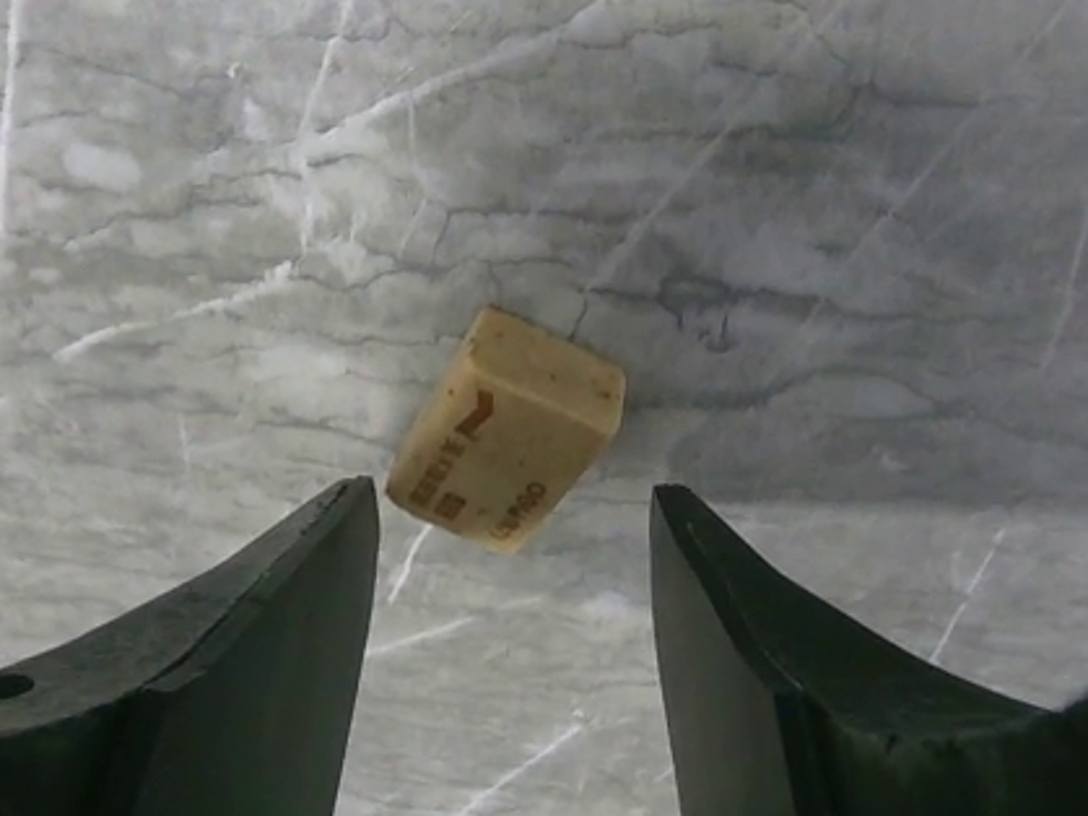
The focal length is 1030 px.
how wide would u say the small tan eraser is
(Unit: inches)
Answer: 0.9 in
